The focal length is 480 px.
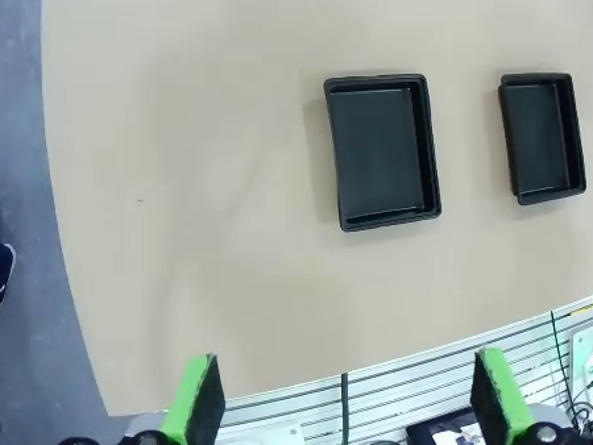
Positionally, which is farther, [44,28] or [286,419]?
[286,419]

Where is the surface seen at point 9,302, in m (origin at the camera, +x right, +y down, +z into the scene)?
(-0.954, 0.261, 1.361)

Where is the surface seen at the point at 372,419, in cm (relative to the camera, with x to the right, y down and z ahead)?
(13.0, 35.4, 79.3)

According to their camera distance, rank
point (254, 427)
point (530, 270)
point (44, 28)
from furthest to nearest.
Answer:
point (254, 427) → point (530, 270) → point (44, 28)

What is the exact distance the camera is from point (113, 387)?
0.576 meters

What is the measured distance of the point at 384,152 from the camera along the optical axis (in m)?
0.608

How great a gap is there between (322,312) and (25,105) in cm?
124.0

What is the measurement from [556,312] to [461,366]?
0.760ft

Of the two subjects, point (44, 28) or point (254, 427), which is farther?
point (254, 427)

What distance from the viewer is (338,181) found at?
0.584 meters

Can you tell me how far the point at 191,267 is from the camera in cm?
58.1

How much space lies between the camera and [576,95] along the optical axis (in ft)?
2.155

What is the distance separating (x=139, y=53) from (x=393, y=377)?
65.2 centimetres

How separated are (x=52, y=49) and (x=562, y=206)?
0.773 metres

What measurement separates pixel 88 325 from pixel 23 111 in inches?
42.47

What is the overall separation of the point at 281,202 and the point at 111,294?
0.808 ft

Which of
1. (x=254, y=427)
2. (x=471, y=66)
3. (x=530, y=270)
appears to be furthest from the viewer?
(x=254, y=427)

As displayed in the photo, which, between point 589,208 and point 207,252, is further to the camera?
point 589,208

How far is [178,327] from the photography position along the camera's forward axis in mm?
585

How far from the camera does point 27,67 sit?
1301 mm

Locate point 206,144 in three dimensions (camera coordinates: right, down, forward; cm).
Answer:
(-11.1, -9.5, 57.0)

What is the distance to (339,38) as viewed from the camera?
0.585m

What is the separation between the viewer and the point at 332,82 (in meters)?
0.559
